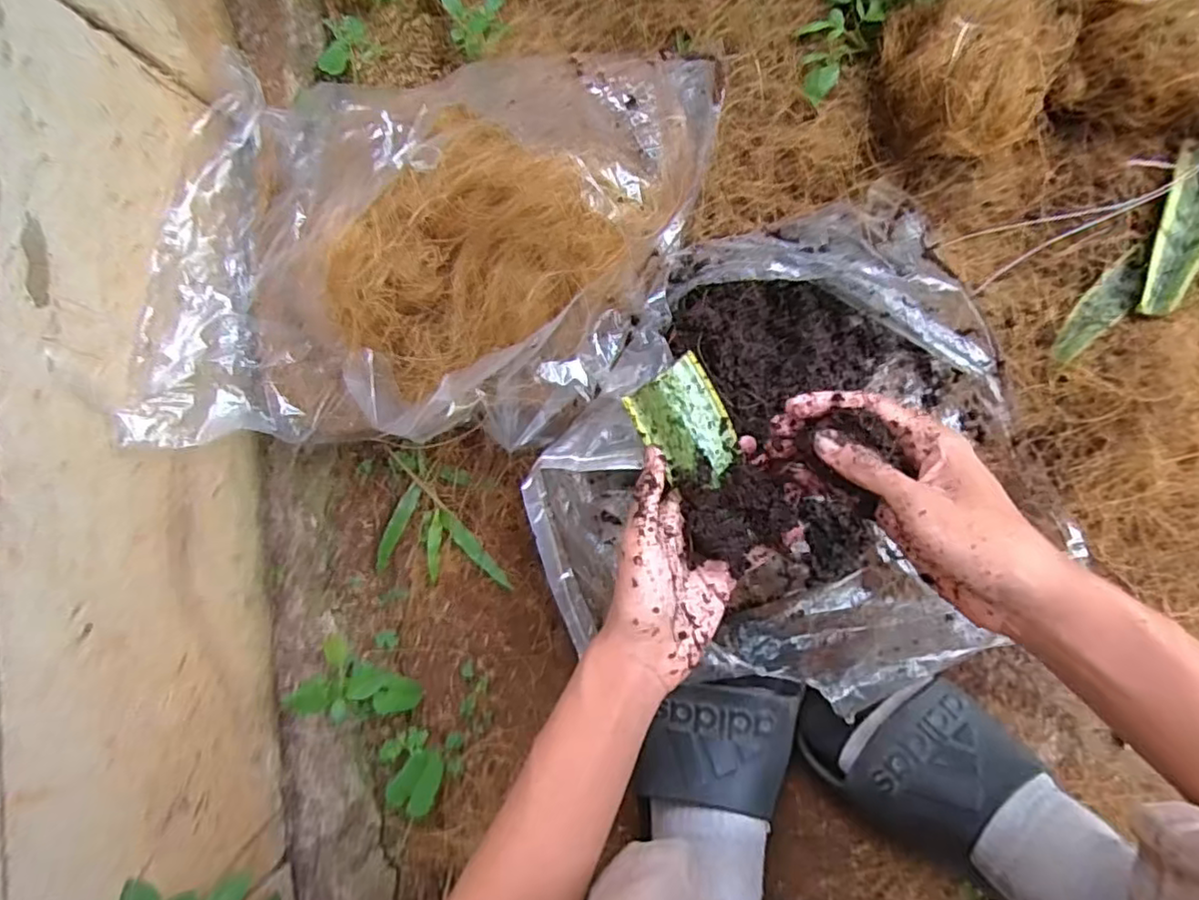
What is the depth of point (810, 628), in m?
0.405
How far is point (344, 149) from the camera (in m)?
0.371
